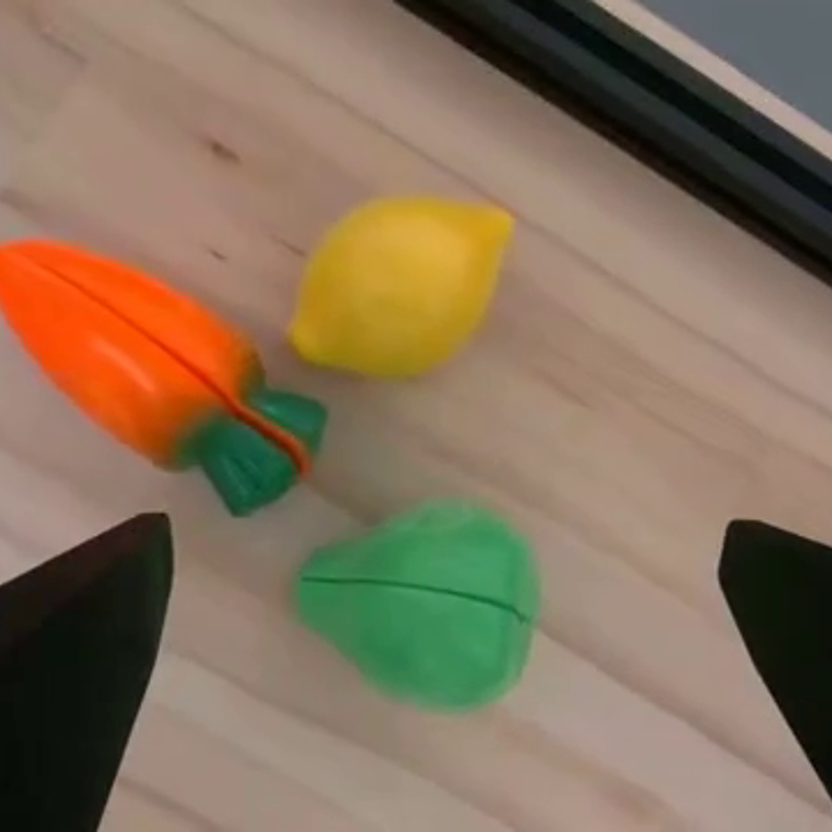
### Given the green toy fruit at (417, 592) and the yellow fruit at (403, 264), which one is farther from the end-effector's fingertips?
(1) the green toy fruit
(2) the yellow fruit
(2) the yellow fruit

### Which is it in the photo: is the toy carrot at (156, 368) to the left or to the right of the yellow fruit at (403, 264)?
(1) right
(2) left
(2) left

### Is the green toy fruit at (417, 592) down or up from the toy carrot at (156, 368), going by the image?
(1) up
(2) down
(2) down

